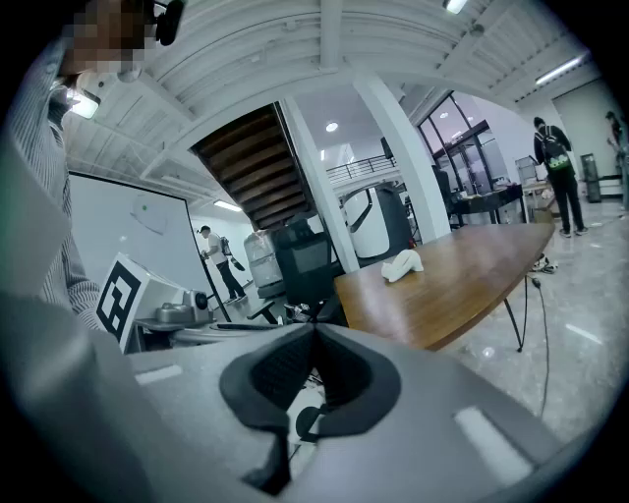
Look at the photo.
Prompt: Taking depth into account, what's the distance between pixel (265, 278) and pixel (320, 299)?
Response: 4.5 ft

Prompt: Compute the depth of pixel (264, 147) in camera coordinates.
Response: 6.3 ft

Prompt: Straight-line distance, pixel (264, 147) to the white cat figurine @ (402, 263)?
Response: 7.9 ft

